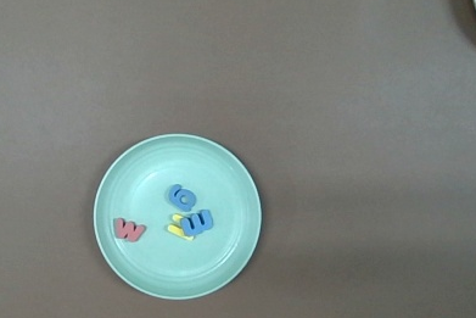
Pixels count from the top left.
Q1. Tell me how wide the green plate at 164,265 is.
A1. 200mm

